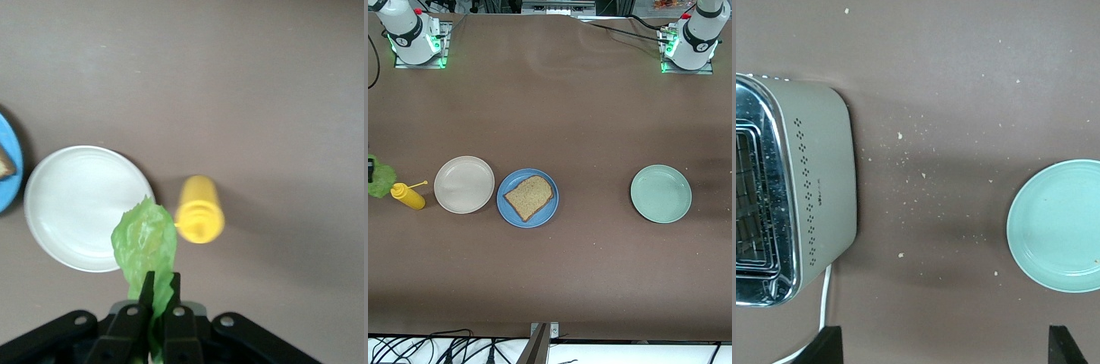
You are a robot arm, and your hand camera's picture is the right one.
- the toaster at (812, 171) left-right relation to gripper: Left.
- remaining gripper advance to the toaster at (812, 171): 9.0 inches.
